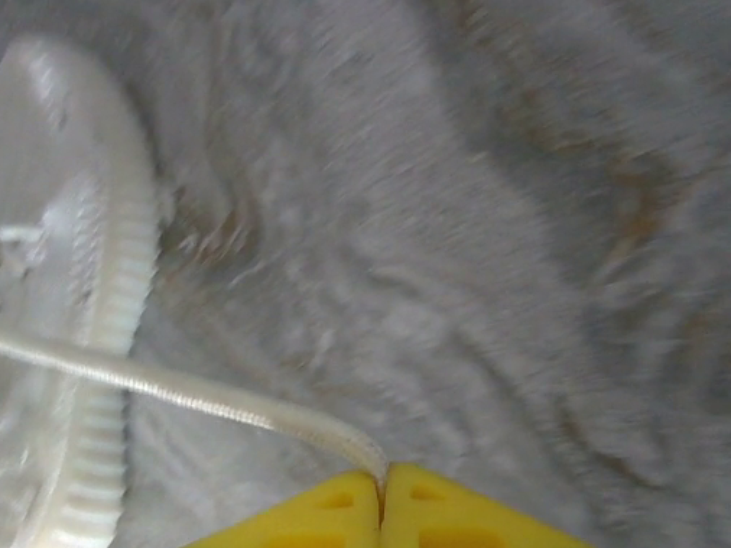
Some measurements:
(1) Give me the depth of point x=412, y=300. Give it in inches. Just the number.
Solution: 8.2
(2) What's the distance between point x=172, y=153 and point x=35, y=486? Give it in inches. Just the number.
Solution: 5.8
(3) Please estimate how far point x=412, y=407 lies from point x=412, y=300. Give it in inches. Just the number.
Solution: 1.5
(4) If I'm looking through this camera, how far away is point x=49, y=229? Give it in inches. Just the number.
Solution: 9.2
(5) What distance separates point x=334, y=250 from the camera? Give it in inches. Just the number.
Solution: 8.8
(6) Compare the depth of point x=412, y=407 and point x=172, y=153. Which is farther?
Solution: point x=172, y=153
